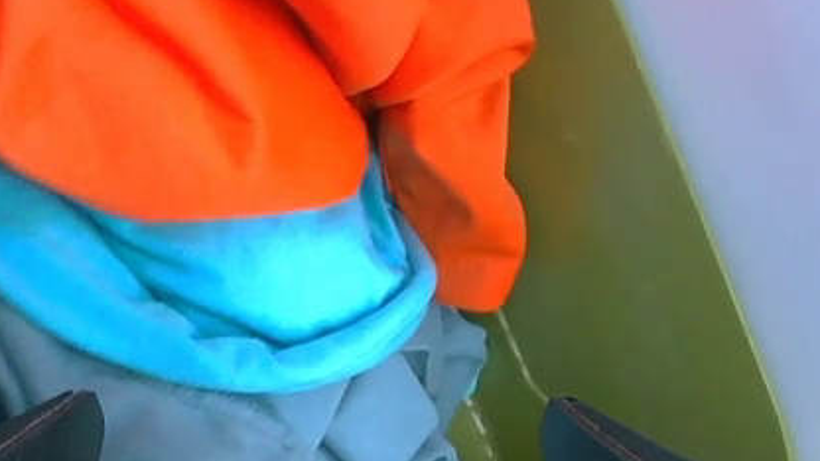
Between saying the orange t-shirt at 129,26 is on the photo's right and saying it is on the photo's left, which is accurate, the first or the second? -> the second
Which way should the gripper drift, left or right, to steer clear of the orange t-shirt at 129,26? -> right
